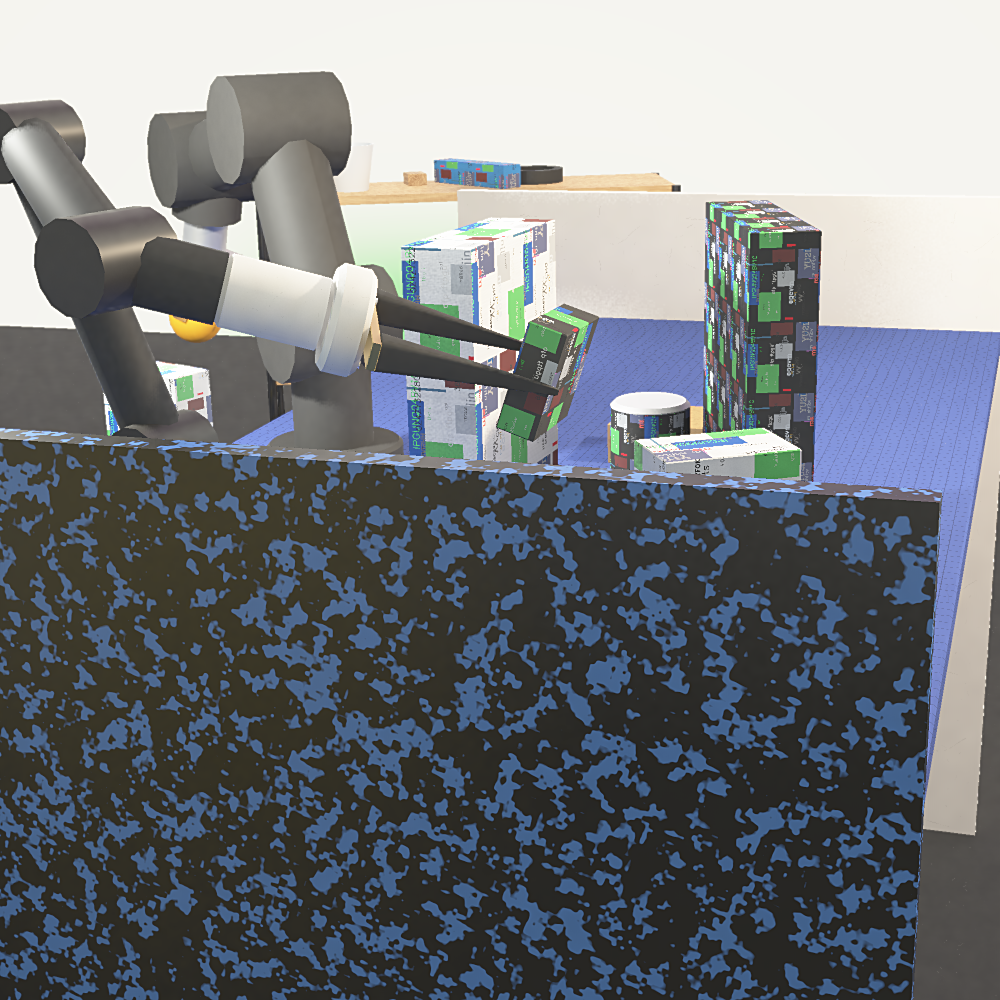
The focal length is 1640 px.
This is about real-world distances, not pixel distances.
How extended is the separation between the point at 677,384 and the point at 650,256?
1.464 ft

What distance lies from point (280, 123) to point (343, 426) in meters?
0.308

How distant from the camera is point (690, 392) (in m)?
2.013

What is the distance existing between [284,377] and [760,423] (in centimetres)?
52.5

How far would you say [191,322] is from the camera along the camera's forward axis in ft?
6.497

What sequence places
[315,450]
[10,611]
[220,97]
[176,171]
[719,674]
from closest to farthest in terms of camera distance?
[719,674] → [315,450] → [10,611] → [220,97] → [176,171]

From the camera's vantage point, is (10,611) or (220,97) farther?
(220,97)

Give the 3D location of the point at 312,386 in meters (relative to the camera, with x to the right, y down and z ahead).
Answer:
(-0.188, -0.114, 1.640)

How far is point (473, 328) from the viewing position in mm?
1094

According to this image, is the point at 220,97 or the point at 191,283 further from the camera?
the point at 220,97

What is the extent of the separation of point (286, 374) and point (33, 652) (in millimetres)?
716

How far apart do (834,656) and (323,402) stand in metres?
0.934

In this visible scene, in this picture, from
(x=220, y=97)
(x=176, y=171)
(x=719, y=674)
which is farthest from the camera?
(x=176, y=171)

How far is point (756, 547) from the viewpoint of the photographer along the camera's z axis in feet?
2.583

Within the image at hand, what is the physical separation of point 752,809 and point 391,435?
943 millimetres

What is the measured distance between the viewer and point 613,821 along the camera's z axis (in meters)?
0.855

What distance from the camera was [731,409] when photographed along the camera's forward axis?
1390mm

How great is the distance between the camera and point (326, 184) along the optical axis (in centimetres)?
165.7

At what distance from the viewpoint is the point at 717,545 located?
0.793 metres

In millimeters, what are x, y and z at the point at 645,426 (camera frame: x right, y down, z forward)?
(132, -67, 1487)

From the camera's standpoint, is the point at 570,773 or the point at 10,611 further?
the point at 10,611

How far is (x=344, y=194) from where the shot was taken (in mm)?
2831

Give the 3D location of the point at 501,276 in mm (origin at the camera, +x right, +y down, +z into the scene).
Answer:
(1, -178, 1301)
